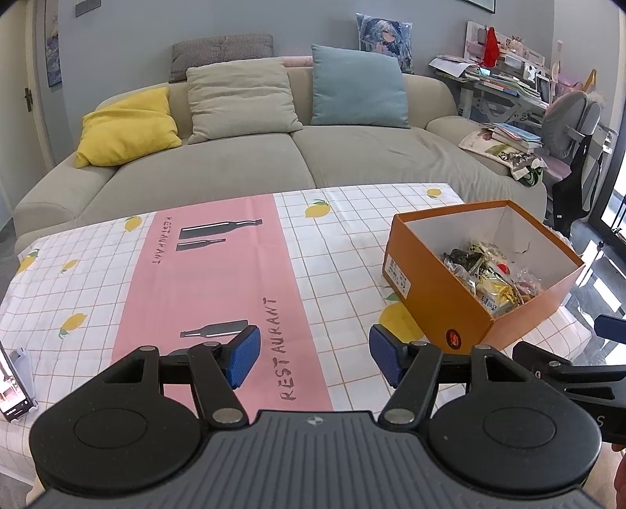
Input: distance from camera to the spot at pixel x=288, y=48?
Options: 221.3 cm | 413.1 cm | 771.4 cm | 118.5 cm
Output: 118.5 cm
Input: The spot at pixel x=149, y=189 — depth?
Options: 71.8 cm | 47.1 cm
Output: 71.8 cm
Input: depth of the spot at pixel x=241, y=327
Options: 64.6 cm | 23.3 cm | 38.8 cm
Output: 38.8 cm
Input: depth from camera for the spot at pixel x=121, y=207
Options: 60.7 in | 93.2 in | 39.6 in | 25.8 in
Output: 25.8 in
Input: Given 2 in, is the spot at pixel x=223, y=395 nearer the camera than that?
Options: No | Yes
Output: No
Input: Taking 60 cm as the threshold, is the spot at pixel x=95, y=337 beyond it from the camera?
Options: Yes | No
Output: No
